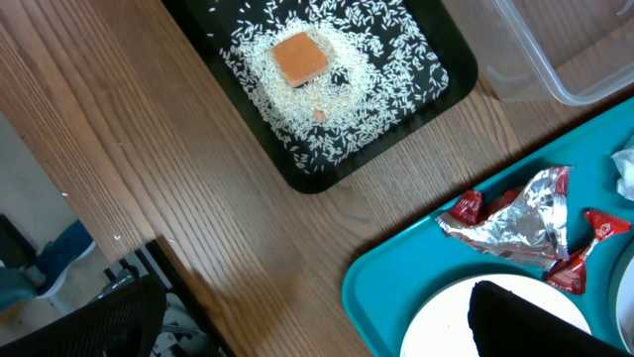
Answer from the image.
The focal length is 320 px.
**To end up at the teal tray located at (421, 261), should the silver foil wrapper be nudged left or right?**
left

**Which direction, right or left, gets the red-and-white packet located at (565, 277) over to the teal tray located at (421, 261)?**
left

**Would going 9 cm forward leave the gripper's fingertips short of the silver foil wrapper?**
yes

